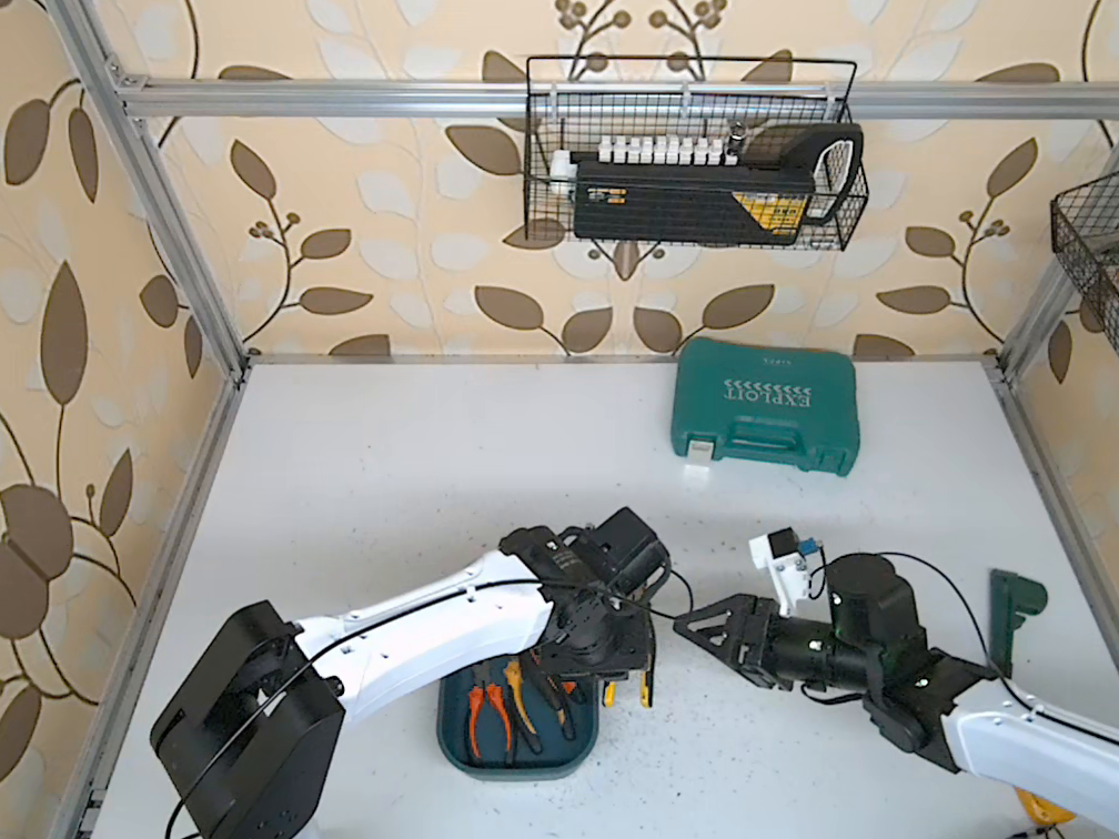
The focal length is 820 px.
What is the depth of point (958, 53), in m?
0.913
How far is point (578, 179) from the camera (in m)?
0.843
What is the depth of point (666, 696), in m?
0.906
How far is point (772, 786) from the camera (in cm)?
84.6
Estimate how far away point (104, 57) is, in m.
0.905
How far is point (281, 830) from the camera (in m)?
0.470
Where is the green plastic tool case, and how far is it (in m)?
(732, 400), 1.122 m
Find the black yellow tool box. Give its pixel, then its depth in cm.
(763, 198), 85.3 cm
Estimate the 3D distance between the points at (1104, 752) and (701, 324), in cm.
81.0
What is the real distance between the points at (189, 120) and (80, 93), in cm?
11.2
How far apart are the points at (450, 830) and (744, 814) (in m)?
0.305
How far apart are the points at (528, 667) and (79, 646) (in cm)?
47.5
